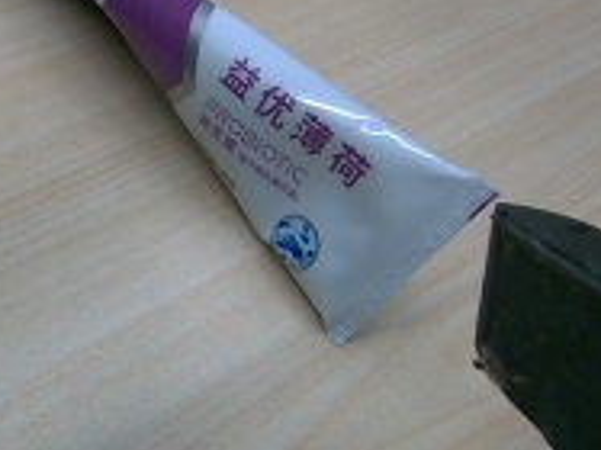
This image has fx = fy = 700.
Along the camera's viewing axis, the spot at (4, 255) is 0.148 m out.
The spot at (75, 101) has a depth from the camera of 0.178 m.
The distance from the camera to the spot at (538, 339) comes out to 0.091 m.
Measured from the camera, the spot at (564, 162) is 0.213 m away.
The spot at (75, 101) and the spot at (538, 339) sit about 0.132 m from each other.
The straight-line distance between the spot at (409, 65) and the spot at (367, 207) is 0.087 m.
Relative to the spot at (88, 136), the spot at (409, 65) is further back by 0.048 m.
